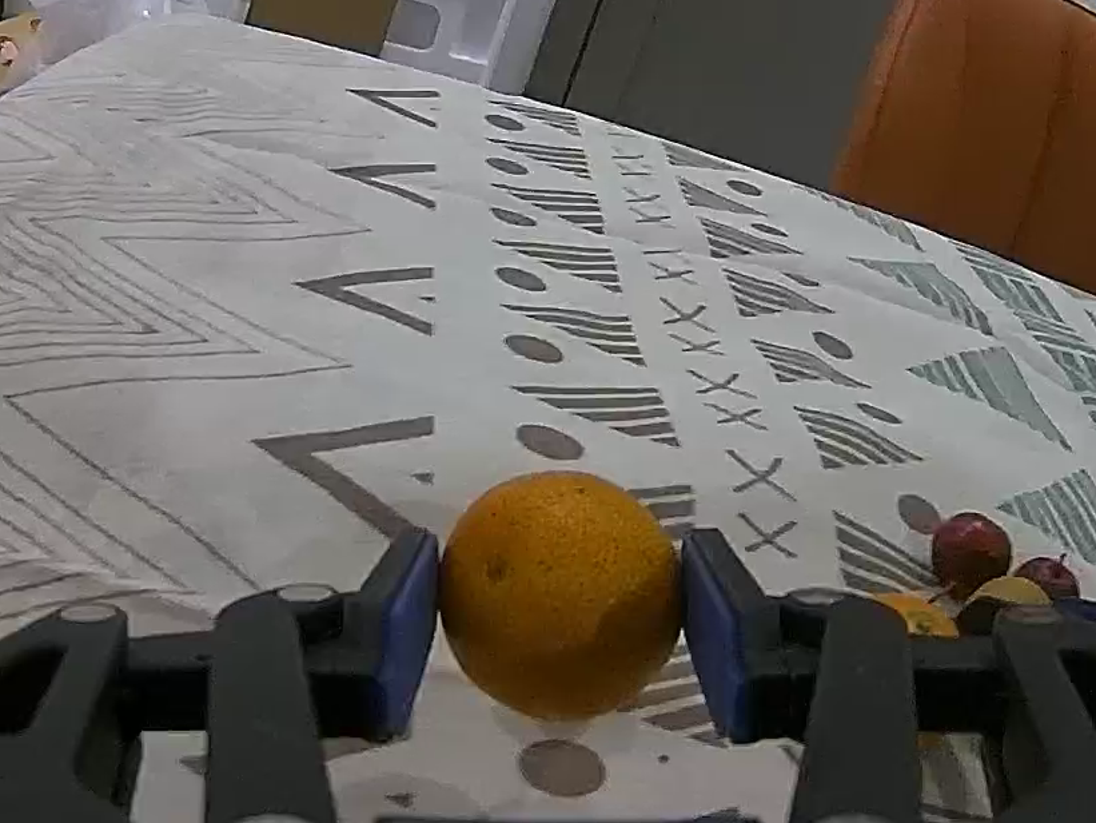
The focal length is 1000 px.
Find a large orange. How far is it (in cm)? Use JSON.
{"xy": [562, 607], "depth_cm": 13.1}
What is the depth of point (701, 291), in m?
0.38
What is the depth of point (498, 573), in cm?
13.5
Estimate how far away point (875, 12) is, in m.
1.66
